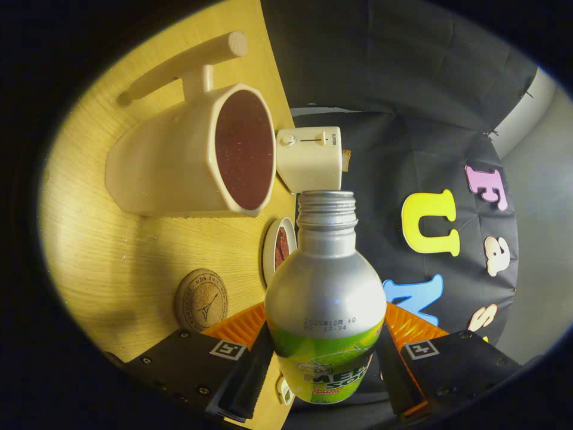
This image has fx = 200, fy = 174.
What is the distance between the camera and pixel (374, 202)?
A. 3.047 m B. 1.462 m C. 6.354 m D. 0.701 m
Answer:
D
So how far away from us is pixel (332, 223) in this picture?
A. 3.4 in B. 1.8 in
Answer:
A
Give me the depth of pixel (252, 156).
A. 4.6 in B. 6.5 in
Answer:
A
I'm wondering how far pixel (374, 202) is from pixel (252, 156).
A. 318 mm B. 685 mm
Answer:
B
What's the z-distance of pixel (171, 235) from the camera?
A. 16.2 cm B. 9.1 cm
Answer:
A
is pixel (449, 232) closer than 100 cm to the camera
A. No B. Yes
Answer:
B
